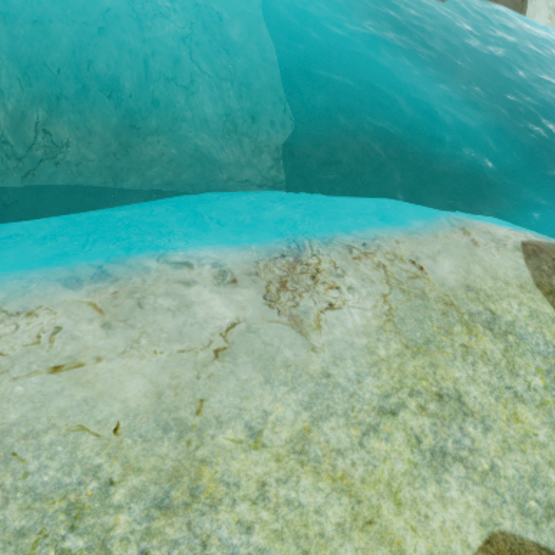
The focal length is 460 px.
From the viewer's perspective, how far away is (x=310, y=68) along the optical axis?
50.8 feet

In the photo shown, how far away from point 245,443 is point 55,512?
4.92ft

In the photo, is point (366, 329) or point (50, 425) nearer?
point (50, 425)

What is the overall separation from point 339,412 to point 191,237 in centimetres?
309

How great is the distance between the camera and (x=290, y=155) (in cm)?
1531

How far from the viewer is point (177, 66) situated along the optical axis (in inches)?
523

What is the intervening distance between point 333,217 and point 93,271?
11.8 feet

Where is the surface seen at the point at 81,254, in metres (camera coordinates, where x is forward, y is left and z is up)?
(5.74, 2.23, 0.26)

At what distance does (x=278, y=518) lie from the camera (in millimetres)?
3974

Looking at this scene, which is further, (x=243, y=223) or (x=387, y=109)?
(x=387, y=109)

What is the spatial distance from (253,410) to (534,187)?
17197 millimetres

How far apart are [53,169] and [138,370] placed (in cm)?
1047

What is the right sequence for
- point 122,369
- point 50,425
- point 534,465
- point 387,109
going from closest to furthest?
point 50,425 → point 122,369 → point 534,465 → point 387,109

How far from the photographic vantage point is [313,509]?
408 centimetres

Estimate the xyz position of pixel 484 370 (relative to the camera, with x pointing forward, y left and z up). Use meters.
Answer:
(5.52, -2.64, -1.19)

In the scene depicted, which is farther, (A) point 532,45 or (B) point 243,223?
(A) point 532,45

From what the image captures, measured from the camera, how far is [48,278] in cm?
524

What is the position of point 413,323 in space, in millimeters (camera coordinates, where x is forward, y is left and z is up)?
(5744, -1784, -599)

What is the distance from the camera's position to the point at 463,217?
795cm

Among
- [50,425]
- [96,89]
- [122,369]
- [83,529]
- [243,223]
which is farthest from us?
[96,89]

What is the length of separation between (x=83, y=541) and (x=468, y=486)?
3518 millimetres

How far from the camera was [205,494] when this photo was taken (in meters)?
3.97

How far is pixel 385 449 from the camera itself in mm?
4573
